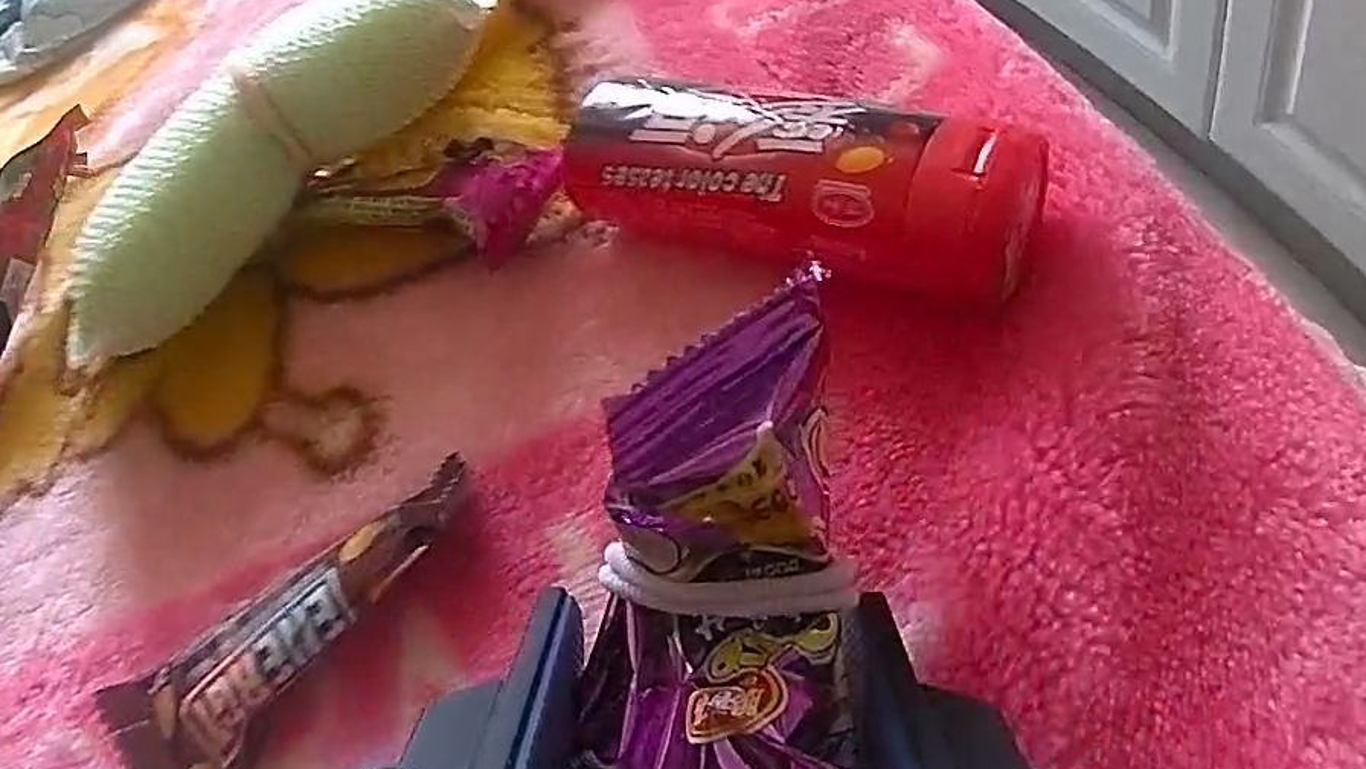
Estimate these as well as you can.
the red tube located at (927, 202) real width: 1.2 inches.
the red tube located at (927, 202) camera distance: 5.7 inches.
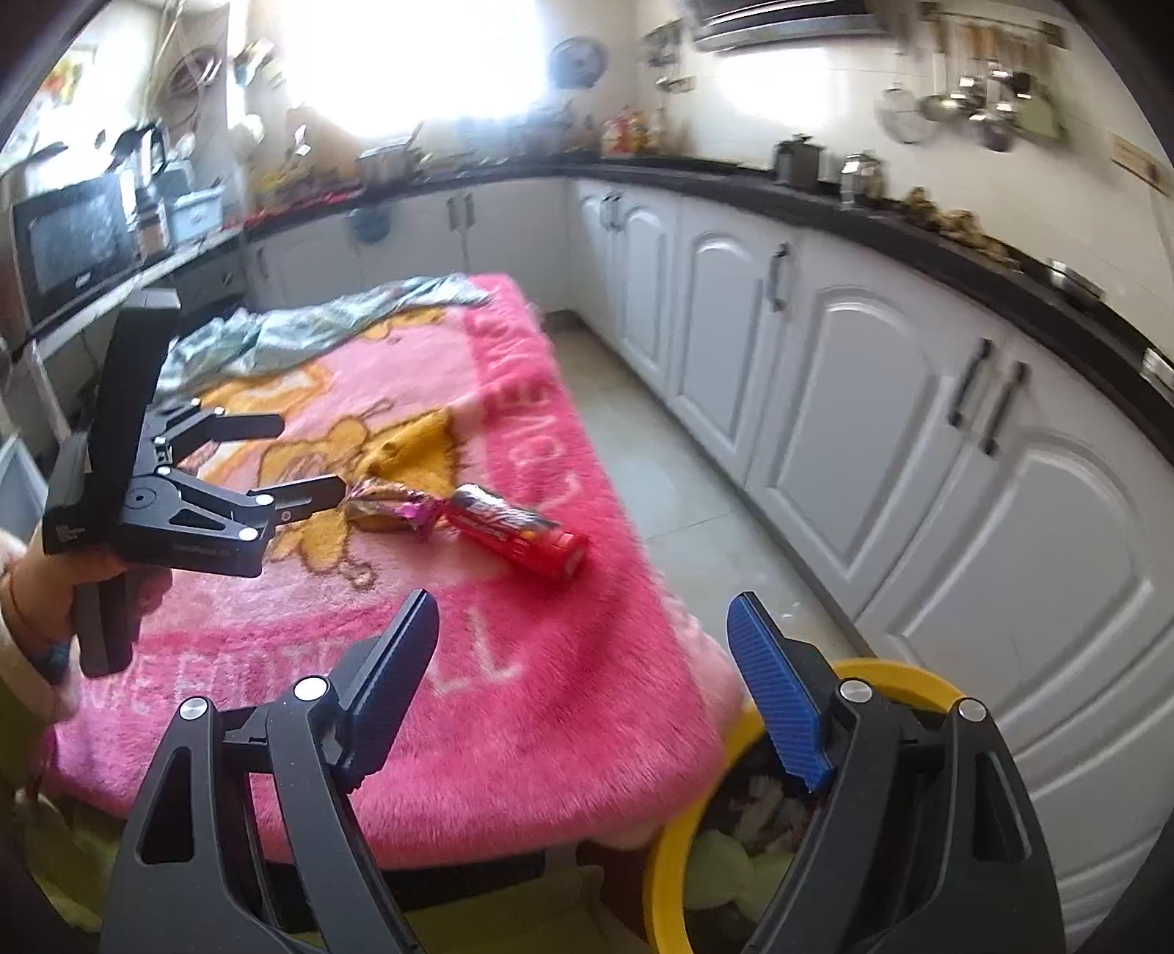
the red candy tube located at (532, 541) real width: 1.2 inches.
the round bin located at (915, 687) camera distance: 8.9 inches.
